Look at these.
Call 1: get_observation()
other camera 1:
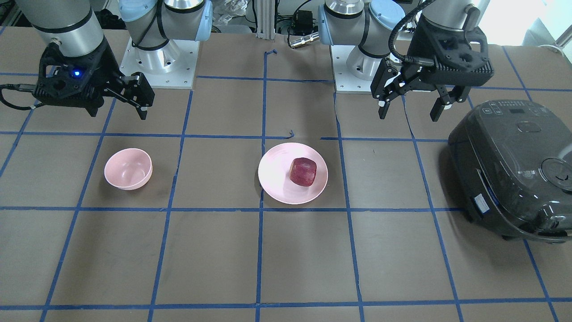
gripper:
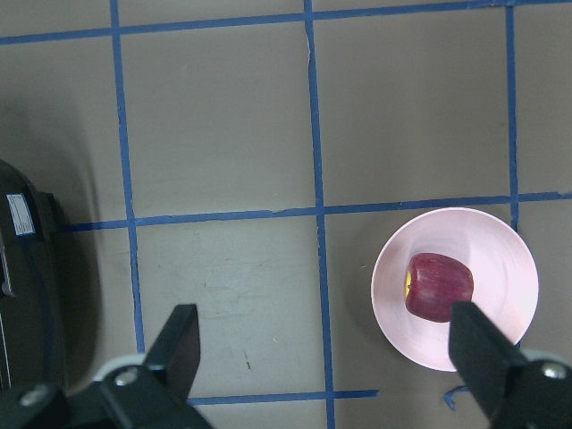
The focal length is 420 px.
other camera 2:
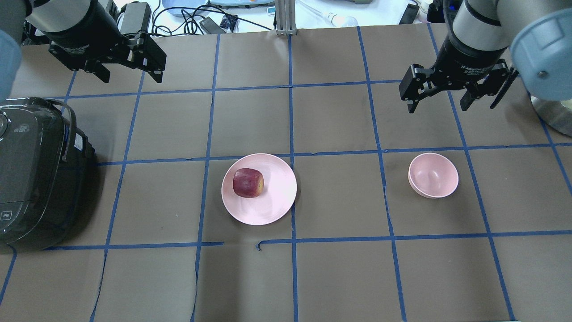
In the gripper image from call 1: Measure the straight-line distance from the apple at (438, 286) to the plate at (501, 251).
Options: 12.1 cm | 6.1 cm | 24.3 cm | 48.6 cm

12.1 cm

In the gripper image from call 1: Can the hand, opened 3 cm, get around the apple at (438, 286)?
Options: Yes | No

No

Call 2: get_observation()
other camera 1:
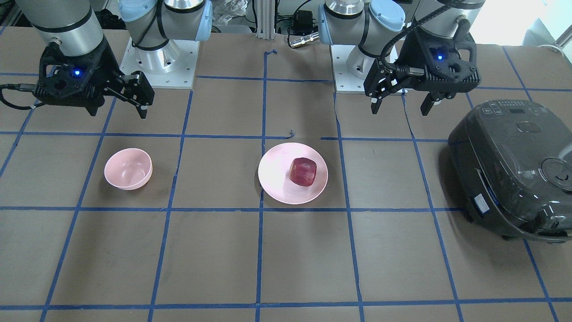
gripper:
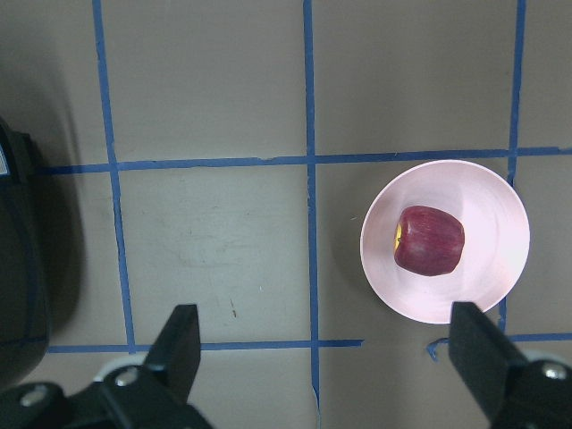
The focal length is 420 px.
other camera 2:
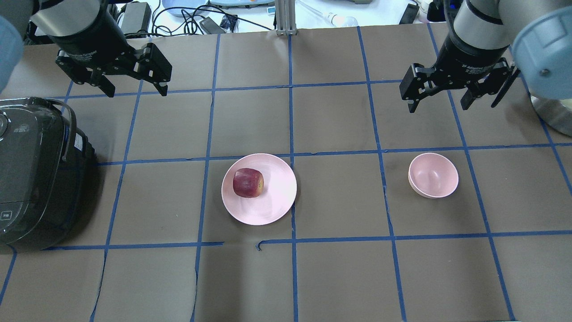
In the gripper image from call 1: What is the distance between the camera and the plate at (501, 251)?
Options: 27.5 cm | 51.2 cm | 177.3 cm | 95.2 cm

51.2 cm

